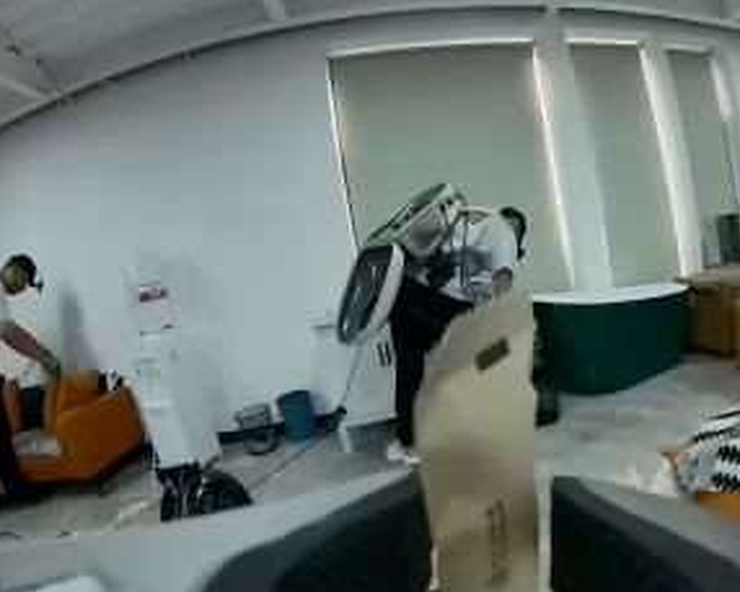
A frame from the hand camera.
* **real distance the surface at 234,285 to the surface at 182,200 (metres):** 0.7
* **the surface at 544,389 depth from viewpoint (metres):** 2.1
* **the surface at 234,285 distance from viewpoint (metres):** 2.7
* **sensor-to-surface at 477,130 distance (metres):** 2.7
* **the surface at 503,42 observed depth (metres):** 2.6
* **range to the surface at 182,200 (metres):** 2.7
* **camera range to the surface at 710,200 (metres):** 2.5
